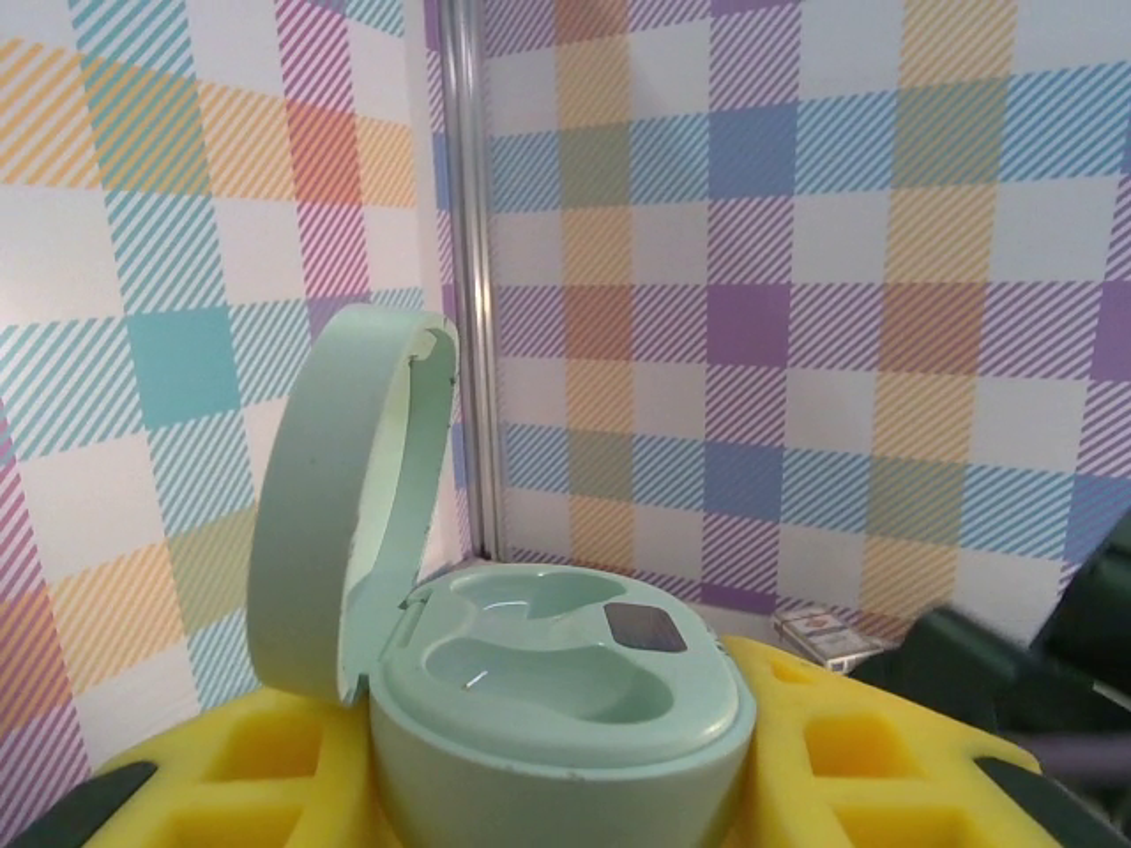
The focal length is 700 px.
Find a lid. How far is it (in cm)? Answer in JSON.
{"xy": [347, 502], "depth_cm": 5.9}
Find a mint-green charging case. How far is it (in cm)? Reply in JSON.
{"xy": [619, 711], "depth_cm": 6.7}
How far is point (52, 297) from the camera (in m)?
0.46
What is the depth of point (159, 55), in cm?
51.3
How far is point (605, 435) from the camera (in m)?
0.86
